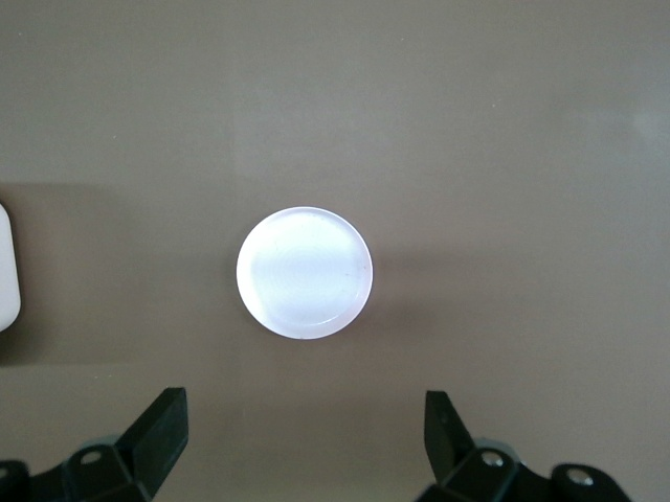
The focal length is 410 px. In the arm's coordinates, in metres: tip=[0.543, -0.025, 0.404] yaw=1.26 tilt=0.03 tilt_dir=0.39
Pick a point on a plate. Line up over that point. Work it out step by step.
Plate: pixel (304, 260)
Going straight down, the gripper lands at: (321, 256)
Error right in the picture ≈ -0.025 m
Error up in the picture ≈ -0.007 m
Picture right, in the arm's axes = (cos(yaw), sin(yaw)) = (cos(1.26), sin(1.26)) = (0.306, 0.952)
Picture up, in the arm's axes = (-sin(yaw), cos(yaw)) = (-0.952, 0.306)
Move = error right × picture right + error up × picture up = -0.025 × (0.306, 0.952) + (-0.007) × (-0.952, 0.306) = (-0.001, -0.026) m
Target = tip + move = (0.543, -0.025) + (-0.001, -0.026) = (0.542, -0.051) m
Length of the move = √((-0.001)² + (-0.026)²) = 0.026 m
Lined up to begin with (within 0.02 m)? 0.026 ≥ 0.02, so no
